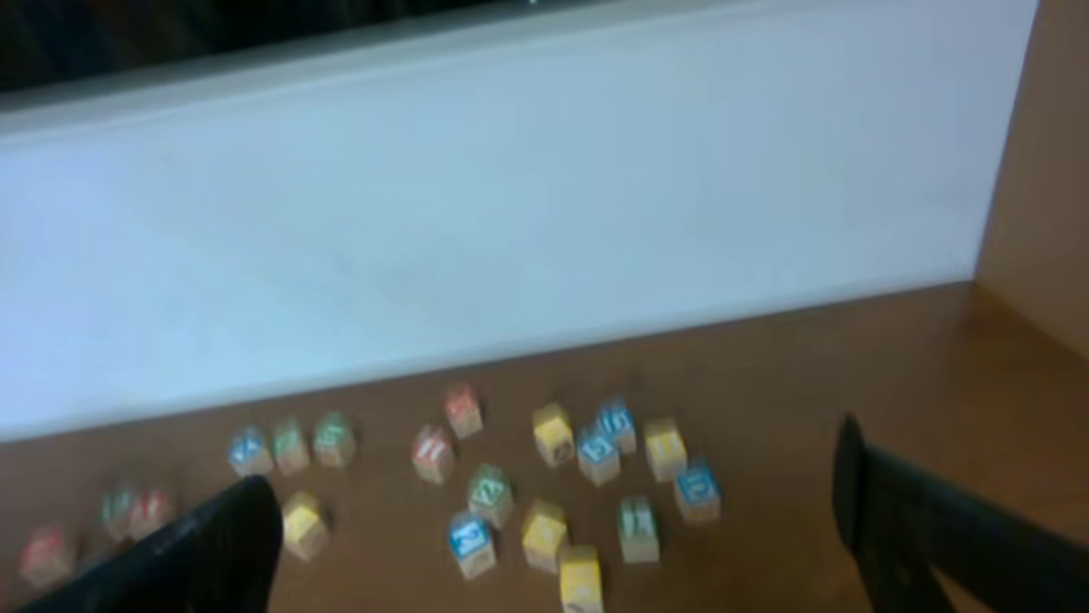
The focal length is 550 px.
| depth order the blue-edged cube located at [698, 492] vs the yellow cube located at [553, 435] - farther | The yellow cube. |
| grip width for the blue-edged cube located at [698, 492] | 4 cm. |
